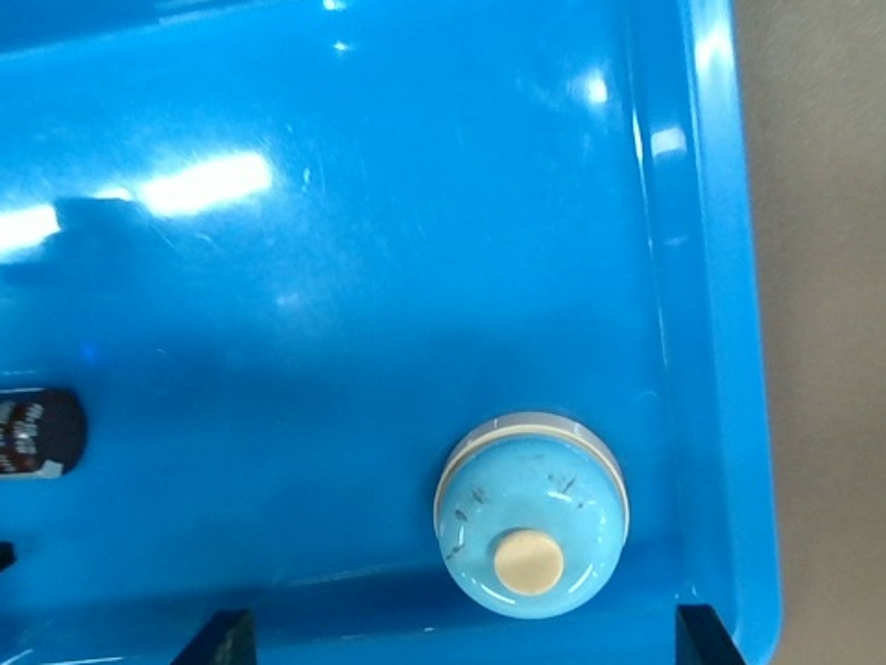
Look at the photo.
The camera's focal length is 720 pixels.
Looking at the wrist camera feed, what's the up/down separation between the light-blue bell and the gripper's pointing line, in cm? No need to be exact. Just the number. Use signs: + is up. +1
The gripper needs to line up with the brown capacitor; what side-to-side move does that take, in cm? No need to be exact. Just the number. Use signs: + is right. -15
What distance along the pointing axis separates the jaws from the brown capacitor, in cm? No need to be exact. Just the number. 6
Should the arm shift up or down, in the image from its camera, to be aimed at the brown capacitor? up
